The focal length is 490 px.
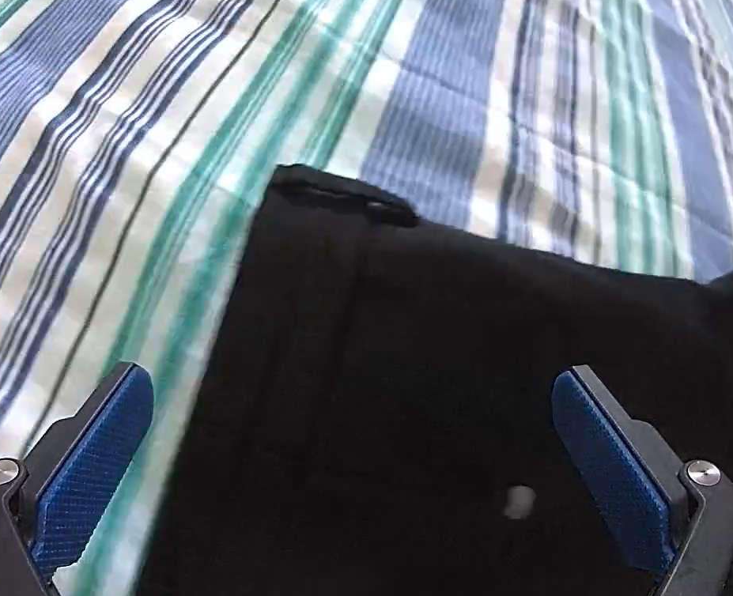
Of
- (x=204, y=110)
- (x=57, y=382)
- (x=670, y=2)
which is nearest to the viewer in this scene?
(x=57, y=382)

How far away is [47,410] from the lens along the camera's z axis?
0.14m

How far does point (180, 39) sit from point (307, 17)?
70 millimetres

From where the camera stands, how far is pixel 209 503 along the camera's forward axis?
13.4cm

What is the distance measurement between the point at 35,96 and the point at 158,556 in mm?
199

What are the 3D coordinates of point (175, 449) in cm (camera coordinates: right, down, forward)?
(-6.4, 5.4, 15.3)

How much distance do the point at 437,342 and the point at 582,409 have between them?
5.1 centimetres

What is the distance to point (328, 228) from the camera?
5.49 inches

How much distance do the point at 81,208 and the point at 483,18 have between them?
266 millimetres

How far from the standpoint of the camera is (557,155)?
249 millimetres

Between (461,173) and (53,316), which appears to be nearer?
(53,316)

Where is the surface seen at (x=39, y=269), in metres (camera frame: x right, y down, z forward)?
(-0.124, -0.007, 0.156)

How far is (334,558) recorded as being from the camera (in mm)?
135

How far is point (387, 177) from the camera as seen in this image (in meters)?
0.21

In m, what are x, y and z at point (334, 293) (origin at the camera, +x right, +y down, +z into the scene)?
(-0.009, -0.001, 0.136)

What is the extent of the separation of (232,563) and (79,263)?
119 millimetres

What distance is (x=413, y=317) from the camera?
0.14 metres

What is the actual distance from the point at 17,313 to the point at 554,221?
9.54 inches

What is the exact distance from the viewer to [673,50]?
13.56 inches

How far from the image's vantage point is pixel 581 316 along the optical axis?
15.6cm

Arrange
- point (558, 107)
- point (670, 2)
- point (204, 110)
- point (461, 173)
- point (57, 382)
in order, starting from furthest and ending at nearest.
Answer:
1. point (670, 2)
2. point (558, 107)
3. point (461, 173)
4. point (204, 110)
5. point (57, 382)

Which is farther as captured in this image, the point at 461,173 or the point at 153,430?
the point at 461,173

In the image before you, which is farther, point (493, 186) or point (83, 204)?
point (493, 186)
